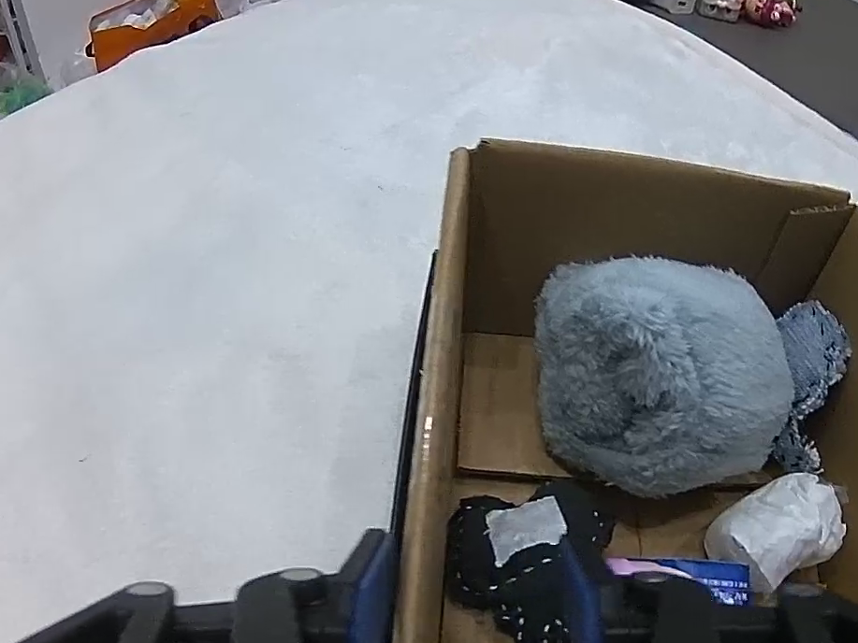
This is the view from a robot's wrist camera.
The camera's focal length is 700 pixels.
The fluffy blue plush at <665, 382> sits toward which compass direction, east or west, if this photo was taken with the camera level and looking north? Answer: east
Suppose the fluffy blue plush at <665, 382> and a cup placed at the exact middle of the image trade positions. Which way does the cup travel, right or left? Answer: right
